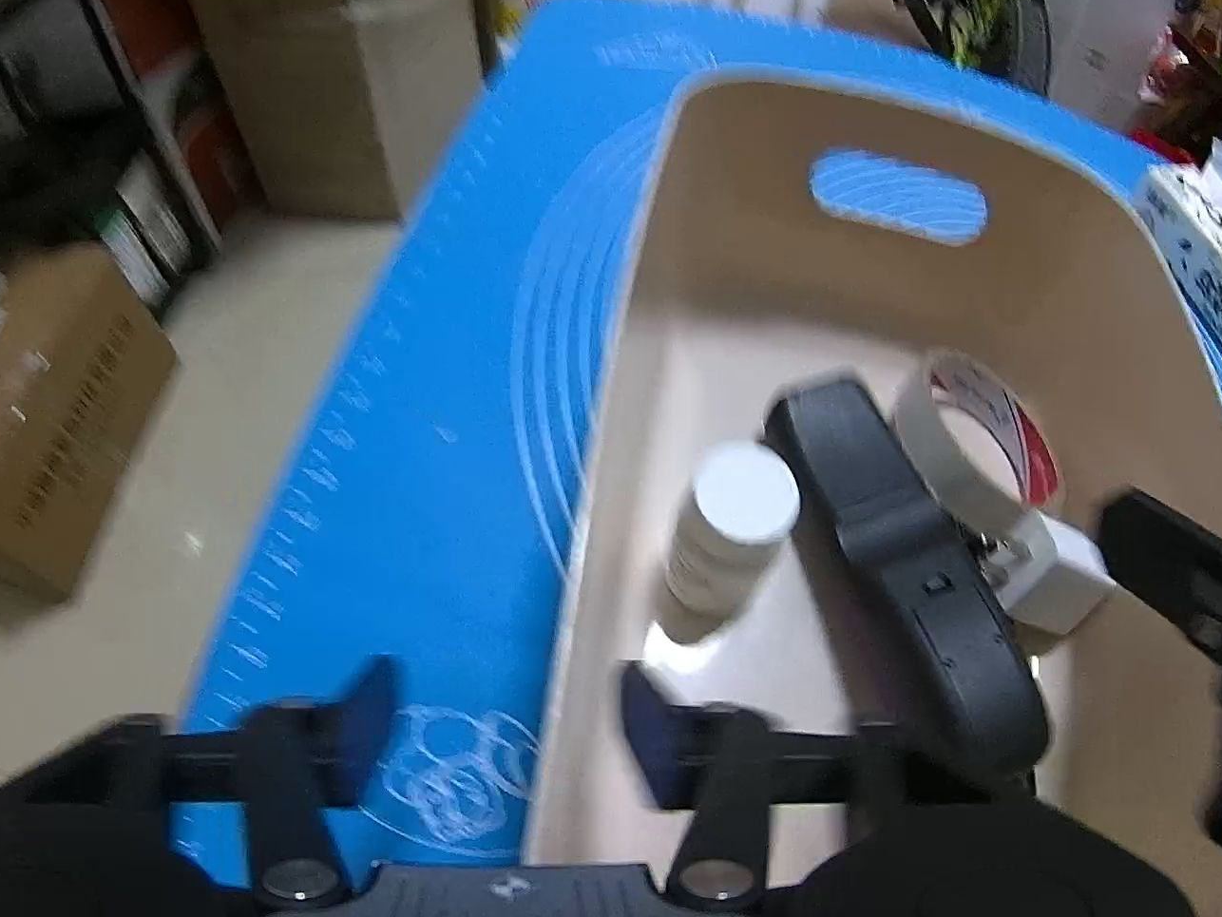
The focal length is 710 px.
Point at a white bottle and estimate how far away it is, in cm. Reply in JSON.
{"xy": [730, 540], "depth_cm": 20.2}
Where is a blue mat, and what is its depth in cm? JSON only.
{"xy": [416, 416], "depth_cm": 30.4}
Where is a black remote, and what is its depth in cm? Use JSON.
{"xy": [906, 563], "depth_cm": 21.9}
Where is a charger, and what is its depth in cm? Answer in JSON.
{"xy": [1058, 582], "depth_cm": 20.0}
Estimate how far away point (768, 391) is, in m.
0.299
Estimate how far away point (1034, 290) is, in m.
0.249
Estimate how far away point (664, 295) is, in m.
0.282
